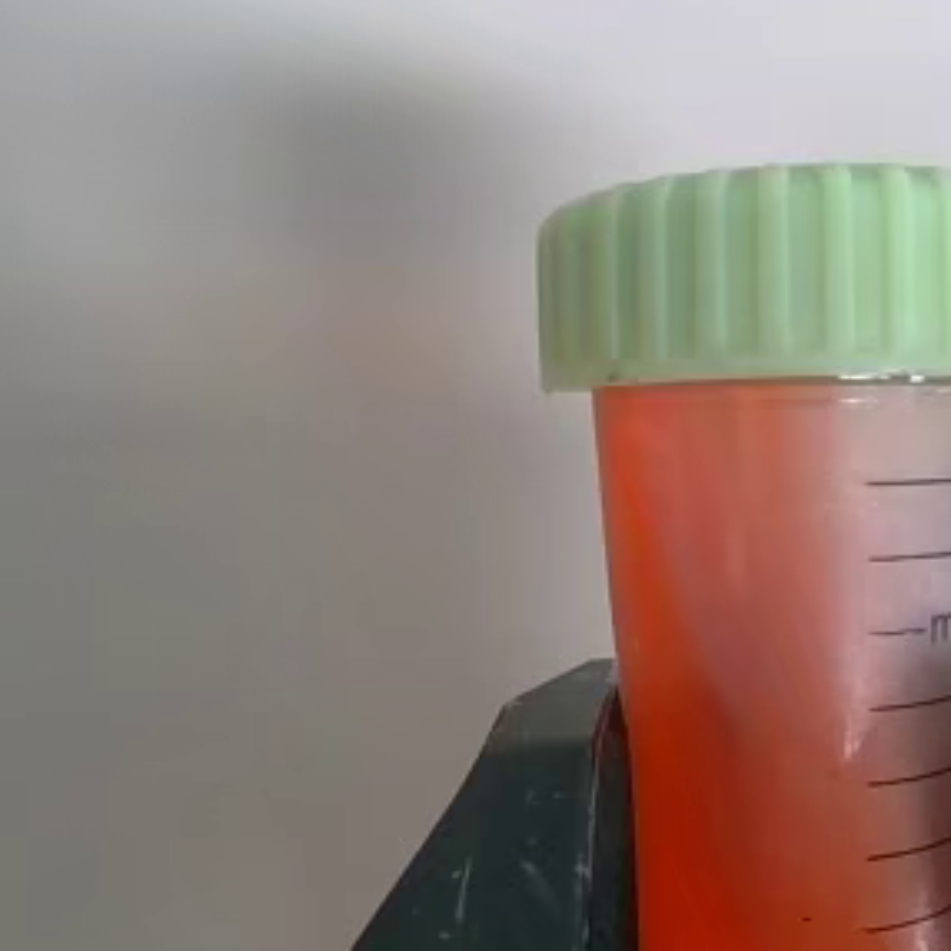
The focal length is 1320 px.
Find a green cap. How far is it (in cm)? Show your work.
Pixel: (846, 271)
Opposite edges: (792, 168), (797, 378)
Size in pixels = sqrt((797 - 792)^2 + (378 - 168)^2) = 210 px
Physical size ≈ 1.2 cm
Depth = focal length * physical size / size in pixels = 1320 * 1.2 / 210 = 7.5 cm
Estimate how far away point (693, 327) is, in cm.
7.5
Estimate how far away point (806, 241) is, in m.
0.07
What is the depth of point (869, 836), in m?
0.08
